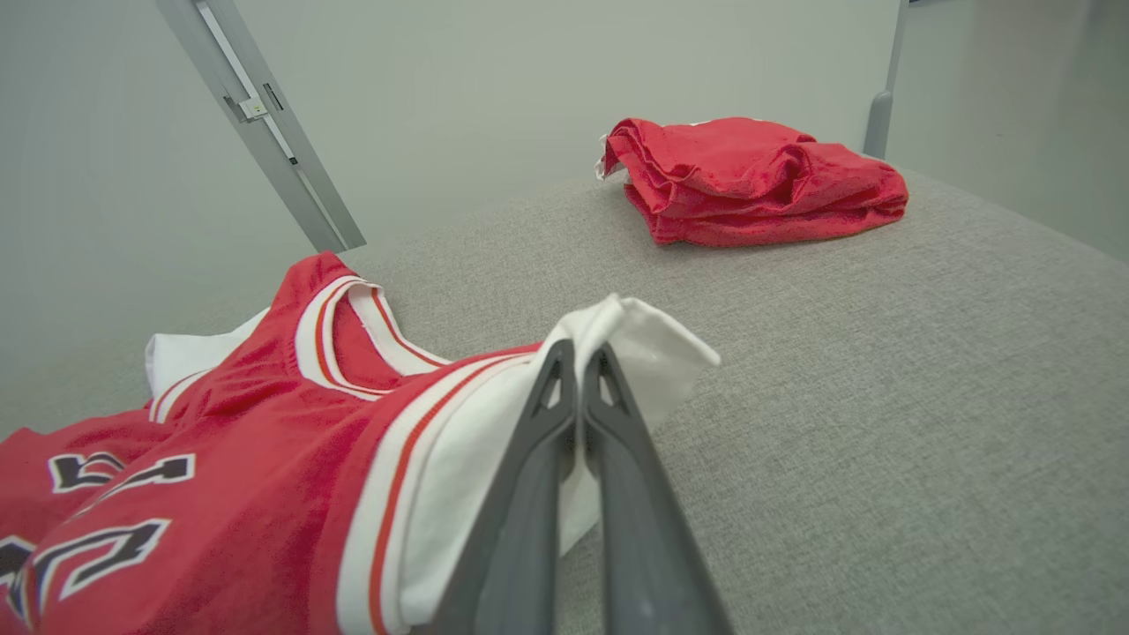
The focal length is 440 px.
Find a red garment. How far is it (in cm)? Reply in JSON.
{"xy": [738, 183], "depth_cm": 23.5}
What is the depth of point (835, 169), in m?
0.241
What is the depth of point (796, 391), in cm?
18.2
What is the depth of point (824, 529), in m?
0.142
